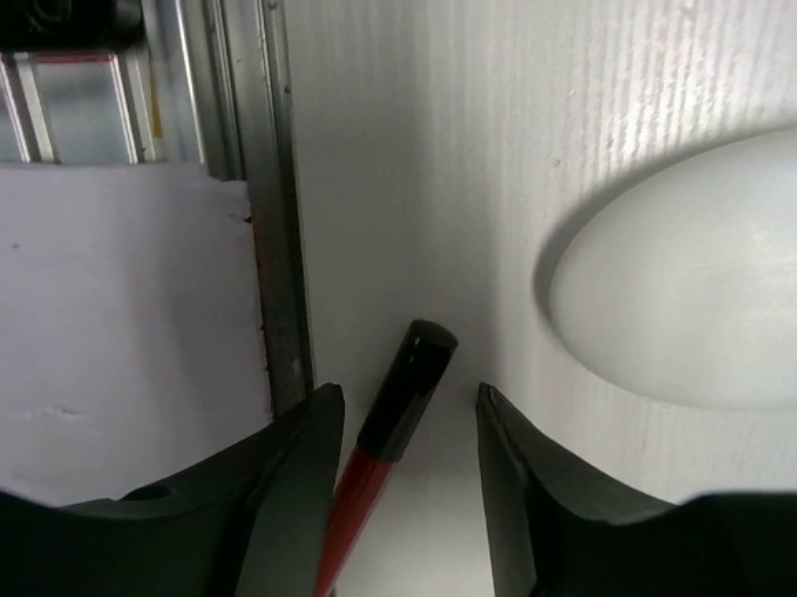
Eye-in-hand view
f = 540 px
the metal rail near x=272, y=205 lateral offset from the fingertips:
Left 3.4 cm.
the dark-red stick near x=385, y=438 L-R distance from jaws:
Left 0.6 cm.
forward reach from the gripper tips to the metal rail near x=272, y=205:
3.0 cm.
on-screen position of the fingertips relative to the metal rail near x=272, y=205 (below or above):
Below.
